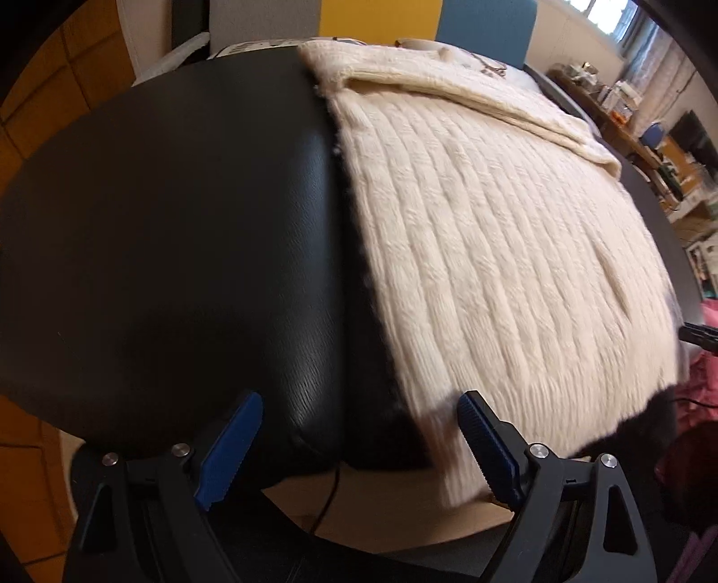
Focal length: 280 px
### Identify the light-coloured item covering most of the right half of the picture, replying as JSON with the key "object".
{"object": "cream cable-knit sweater"}

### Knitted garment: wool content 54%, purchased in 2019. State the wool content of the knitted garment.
54% wool

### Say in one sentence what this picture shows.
A gripper with blue-padded fingers is in front of a cream knitted garment laid on a black padded seat or similar surface in a room.

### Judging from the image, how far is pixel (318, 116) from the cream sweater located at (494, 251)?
7.1 inches

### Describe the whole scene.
A cream cable-knit garment is spread over a black, leather-like padded surface, with its ribbed edge hanging over the front. Two gripper fingers with blue pads reach in from the bottom of the view. Behind are grey, yellow and blue panels, and a cluttered desk stands near a curtained window at the upper right.

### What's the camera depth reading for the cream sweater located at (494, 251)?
6.0 inches

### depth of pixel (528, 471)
2.4 inches

